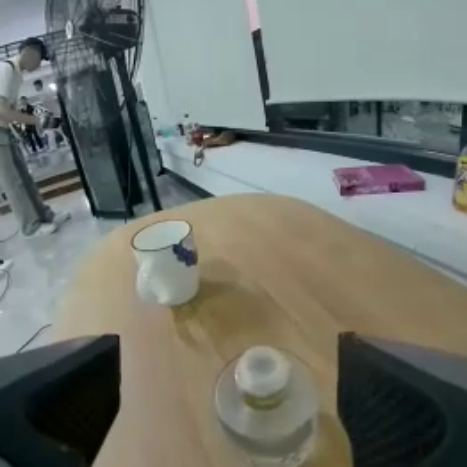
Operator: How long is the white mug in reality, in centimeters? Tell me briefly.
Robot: Tip to tip, the white mug measures about 10.9 centimetres.
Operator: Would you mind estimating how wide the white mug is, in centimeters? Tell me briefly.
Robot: The white mug has a width of 7.0 centimetres.
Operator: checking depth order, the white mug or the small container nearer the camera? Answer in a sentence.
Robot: Checking the white mug against the small container, the one with less depth is the small container.
